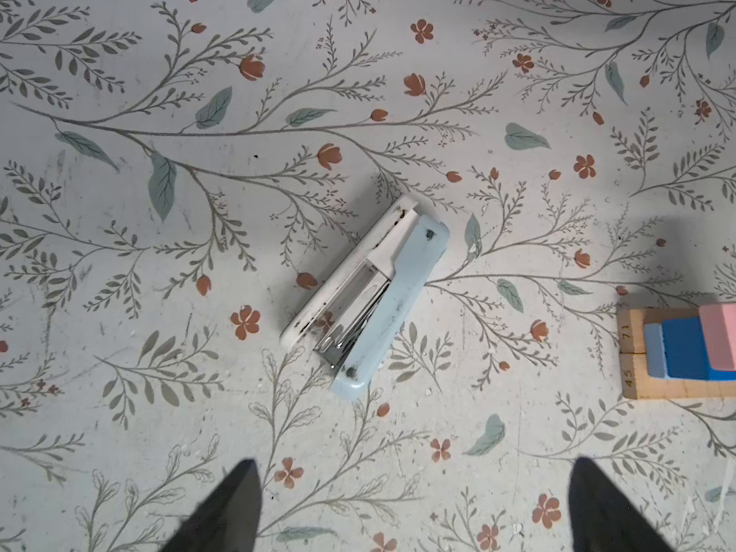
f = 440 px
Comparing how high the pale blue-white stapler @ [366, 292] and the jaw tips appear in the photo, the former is higher.
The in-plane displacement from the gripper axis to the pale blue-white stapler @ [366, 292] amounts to 2.3 cm to the left and 4.4 cm down.
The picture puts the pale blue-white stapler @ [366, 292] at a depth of 23.5 cm.
